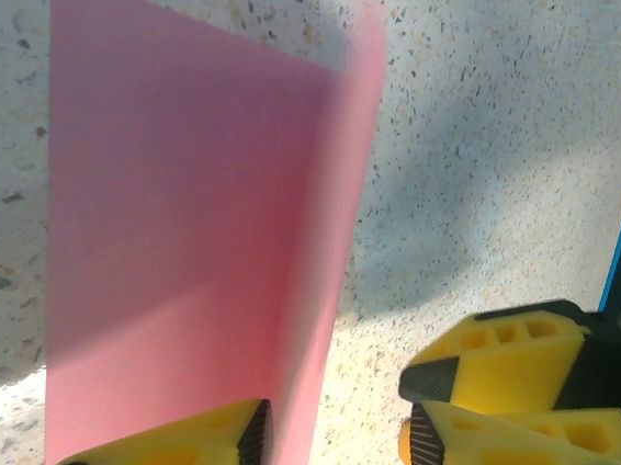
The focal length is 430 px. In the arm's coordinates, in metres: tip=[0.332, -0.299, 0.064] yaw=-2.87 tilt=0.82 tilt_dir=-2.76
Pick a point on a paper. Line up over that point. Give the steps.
Paper: pixel (193, 207)
Spot straight below the gripper: (213, 330)
Error right in the picture ≈ -0.001 m
Error up in the picture ≈ 0.038 m
Picture right, in the arm's axes = (cos(yaw), sin(yaw)) = (cos(-2.87), sin(-2.87)) = (-0.963, -0.268)
Picture up, in the arm's axes = (-sin(yaw), cos(yaw)) = (0.268, -0.963)
Move = error right · picture right + error up · picture up = -0.001 · (-0.963, -0.268) + 0.038 · (0.268, -0.963) = (0.011, -0.036) m
Goal = tip + move = (0.332, -0.299) + (0.011, -0.036) = (0.343, -0.335) m
Length of the move = √(0.011² + (-0.036)²) = 0.038 m
Lined up before the move (within 0.02 m)? 0.038 ≥ 0.02, so no
